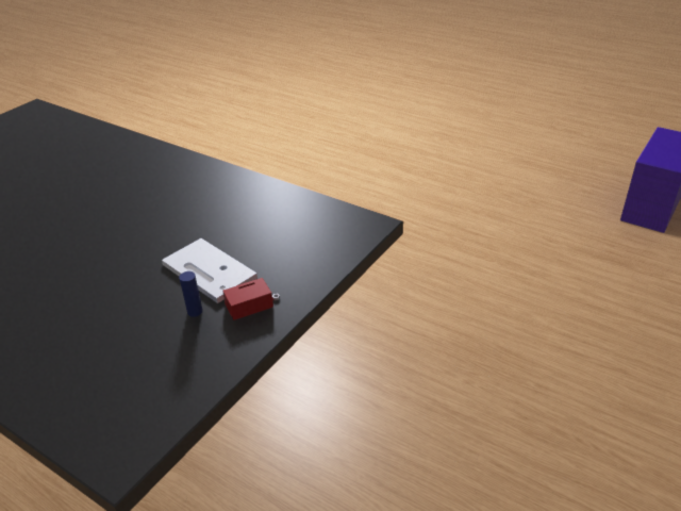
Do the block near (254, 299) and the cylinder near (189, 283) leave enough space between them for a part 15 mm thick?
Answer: Yes
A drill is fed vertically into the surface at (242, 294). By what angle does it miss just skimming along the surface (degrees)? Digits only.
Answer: 89
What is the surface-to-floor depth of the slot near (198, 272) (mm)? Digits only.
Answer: 5
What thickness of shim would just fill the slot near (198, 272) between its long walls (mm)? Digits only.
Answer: 15
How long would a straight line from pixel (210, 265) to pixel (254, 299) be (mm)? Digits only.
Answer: 130
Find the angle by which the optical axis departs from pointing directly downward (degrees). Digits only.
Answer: 53
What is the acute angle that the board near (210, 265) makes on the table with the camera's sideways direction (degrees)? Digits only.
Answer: 43
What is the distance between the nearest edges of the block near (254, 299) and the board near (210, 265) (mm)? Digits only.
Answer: 10
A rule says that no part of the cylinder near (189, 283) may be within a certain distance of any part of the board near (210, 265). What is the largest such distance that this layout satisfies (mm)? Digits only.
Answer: 22
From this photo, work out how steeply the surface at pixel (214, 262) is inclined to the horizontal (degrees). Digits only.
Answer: 1
